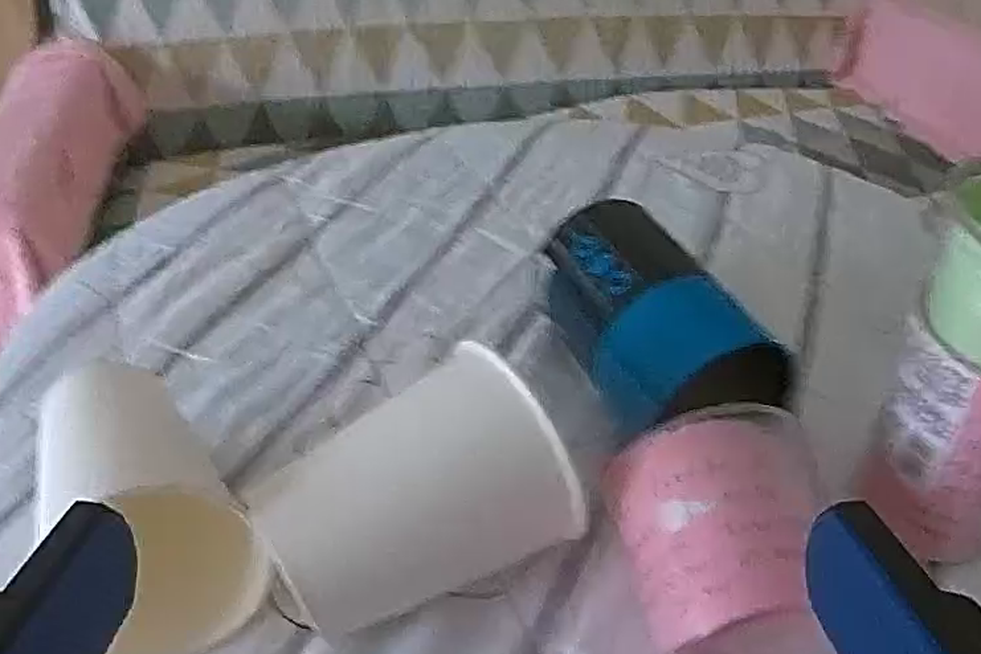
Query: More than 130 mm wide: is that true of the white paper cup at pixel (450, 479)? Format: JSON
Result: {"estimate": false}
Query: How long is the white paper cup at pixel (450, 479), measured along its longest visible side? In millimetres, please. Format: JSON
Result: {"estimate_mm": 87}
